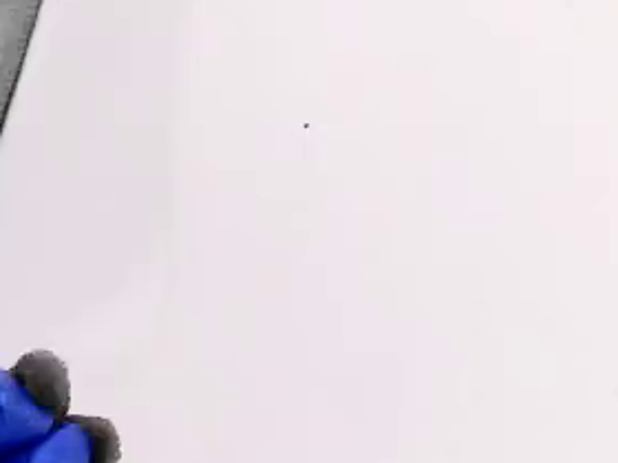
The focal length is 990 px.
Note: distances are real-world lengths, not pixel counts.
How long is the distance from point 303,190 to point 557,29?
4.3 cm

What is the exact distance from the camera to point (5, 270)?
0.654 feet

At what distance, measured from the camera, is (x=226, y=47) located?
0.608 ft

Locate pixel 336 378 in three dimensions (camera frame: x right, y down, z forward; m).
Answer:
(0.004, 0.022, 0.148)

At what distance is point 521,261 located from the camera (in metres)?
0.139

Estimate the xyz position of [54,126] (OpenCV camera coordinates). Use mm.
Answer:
(-53, -22, 206)

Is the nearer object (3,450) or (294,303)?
(3,450)

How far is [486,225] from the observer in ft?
0.472

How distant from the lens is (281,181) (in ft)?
0.549

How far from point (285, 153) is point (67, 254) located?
0.051 metres

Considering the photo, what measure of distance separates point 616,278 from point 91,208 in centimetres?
10.0

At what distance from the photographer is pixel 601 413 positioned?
0.413 feet

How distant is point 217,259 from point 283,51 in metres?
0.038

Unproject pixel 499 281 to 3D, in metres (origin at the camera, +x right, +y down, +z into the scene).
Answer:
(0.025, 0.007, 0.140)

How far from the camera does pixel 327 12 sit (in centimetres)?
17.5

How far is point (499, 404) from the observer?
0.133m

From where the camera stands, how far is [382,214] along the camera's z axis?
154 mm

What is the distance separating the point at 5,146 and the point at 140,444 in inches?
3.27

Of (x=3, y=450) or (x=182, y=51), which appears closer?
(x=3, y=450)

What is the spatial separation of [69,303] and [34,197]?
1.14 inches
